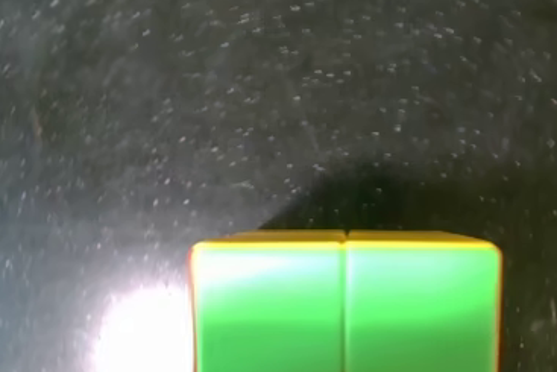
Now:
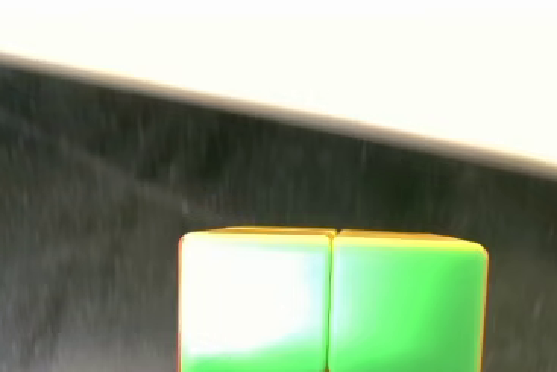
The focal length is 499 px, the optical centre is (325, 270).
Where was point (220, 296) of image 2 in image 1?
moved
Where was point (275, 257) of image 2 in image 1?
moved
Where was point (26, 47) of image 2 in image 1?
out of view
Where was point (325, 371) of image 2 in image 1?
moved
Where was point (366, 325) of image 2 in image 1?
moved
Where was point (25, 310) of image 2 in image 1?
out of view
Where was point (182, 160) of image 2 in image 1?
out of view
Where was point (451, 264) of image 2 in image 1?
moved
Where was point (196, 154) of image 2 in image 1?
out of view
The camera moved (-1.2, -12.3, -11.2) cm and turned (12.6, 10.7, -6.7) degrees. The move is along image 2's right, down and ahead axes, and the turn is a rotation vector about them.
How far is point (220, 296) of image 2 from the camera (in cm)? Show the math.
Match in image 1: it moved, so can't triangulate
Depth ≈ 8.1 cm
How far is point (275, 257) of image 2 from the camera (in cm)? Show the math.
Match in image 1: it moved, so can't triangulate
Depth ≈ 8.0 cm
